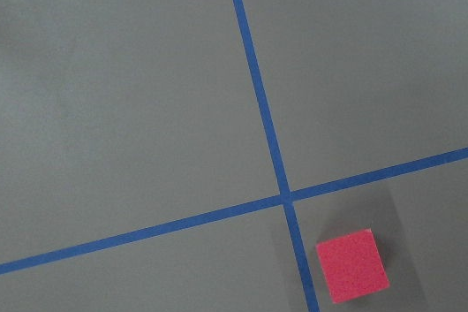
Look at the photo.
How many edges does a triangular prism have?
A triangular prism has nine edges.
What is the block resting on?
The block is resting on a flat grey surface.
Width across the red block seen at (352, 265), please.
4.9 centimetres
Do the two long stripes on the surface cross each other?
Yes, the two stripes cross each other.
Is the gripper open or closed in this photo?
That can't be told, because no gripper fingers are visible in the photo.
